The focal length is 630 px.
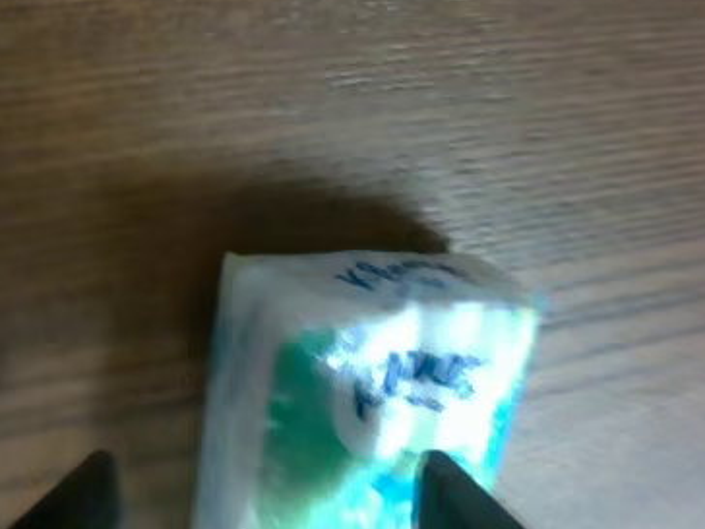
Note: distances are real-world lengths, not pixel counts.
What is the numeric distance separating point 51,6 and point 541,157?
0.318 ft

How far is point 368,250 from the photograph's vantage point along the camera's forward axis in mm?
124

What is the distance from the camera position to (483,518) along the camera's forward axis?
7.5cm

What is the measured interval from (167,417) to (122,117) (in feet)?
0.187

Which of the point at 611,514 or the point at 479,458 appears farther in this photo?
the point at 611,514

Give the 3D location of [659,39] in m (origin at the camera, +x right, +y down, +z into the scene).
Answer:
(0.062, -0.046, 0.138)

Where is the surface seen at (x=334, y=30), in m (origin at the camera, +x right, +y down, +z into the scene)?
(-0.003, -0.039, 0.104)

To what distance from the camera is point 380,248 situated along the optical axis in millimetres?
125

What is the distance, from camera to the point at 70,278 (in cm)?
9.8

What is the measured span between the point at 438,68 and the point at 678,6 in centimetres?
5.7

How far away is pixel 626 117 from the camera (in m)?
0.142

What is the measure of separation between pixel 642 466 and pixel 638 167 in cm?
9.4

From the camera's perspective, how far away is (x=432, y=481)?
0.282 ft

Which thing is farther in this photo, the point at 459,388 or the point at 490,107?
the point at 490,107

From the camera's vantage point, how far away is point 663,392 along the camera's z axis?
0.610ft

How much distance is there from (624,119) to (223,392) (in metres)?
0.101

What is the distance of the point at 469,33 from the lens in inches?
4.60

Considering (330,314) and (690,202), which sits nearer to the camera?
(330,314)

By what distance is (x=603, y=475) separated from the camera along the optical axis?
0.188 metres

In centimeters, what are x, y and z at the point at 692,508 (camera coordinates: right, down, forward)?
(10.6, 7.7, 21.8)

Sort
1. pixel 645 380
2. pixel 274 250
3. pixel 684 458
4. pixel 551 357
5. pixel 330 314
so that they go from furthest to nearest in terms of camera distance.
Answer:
pixel 684 458 → pixel 645 380 → pixel 551 357 → pixel 274 250 → pixel 330 314

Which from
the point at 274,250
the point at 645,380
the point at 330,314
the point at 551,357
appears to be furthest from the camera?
the point at 645,380

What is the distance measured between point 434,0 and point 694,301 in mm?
112
